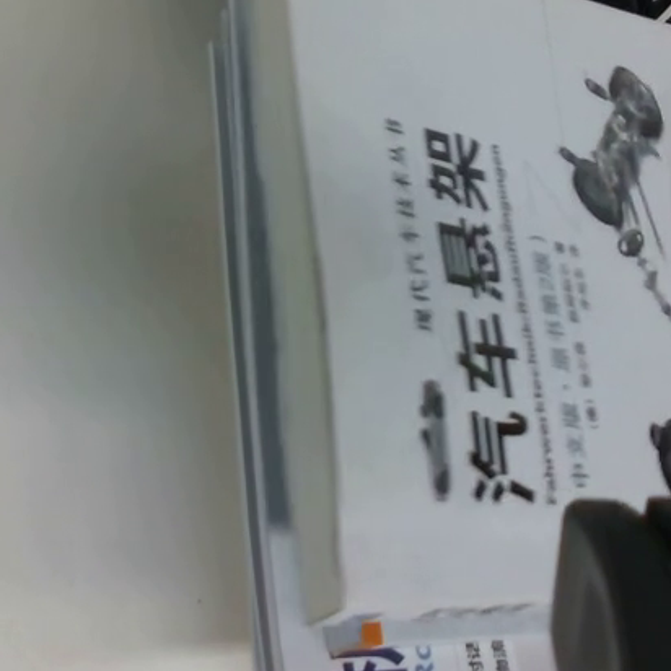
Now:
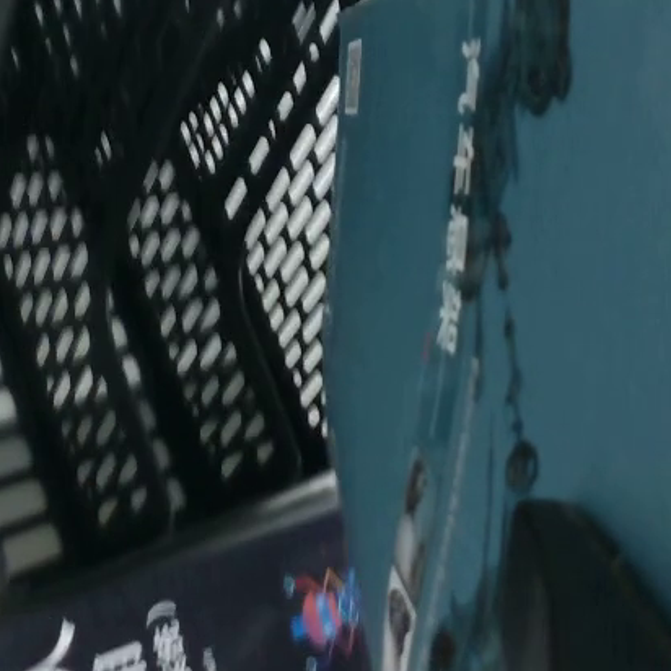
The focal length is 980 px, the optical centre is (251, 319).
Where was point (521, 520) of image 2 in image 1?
on the gripper
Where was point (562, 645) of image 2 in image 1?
on the gripper
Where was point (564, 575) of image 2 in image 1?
on the gripper
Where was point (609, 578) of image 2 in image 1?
on the gripper
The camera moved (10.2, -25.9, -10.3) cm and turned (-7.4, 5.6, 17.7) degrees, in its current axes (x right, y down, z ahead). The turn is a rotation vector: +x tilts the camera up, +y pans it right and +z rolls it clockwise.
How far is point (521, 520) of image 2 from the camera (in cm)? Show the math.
Same point in image 1: it moves with the camera, so can't triangulate
Depth by eye ~ 10.8 cm
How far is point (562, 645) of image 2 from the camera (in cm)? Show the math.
Same point in image 1: it moves with the camera, so can't triangulate
Depth by eye ~ 7.9 cm
